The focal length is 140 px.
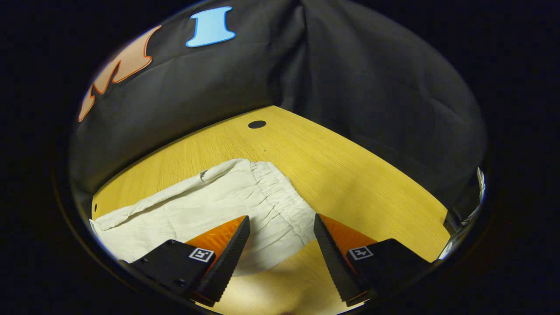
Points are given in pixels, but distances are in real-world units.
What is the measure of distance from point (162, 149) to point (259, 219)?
429 millimetres

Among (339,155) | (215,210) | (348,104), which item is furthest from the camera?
(348,104)

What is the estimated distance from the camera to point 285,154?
0.280 m

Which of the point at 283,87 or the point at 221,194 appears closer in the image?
the point at 221,194

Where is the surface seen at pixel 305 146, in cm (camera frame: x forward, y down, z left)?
(30.1, -3.6, -5.3)

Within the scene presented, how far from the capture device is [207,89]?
350mm

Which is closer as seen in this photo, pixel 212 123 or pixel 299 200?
pixel 299 200

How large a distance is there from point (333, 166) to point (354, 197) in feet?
0.259

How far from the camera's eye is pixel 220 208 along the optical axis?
0.173m

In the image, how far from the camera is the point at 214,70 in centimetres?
31.9

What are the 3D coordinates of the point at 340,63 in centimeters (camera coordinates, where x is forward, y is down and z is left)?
(43.9, -49.7, -26.6)

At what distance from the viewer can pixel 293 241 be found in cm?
13.5

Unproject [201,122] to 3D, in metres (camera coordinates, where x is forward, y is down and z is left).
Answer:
(0.414, -0.153, 0.277)

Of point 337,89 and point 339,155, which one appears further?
point 337,89

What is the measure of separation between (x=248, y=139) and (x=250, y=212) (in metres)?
0.227

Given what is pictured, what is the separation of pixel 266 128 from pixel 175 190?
288 millimetres

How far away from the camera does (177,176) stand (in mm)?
243

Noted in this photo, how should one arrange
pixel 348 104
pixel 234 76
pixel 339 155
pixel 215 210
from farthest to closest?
1. pixel 348 104
2. pixel 234 76
3. pixel 339 155
4. pixel 215 210

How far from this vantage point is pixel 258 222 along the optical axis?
0.154m

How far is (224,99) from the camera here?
417 millimetres

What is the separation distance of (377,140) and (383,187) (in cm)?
36.6

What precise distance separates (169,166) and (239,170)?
216mm

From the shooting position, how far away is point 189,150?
0.325m
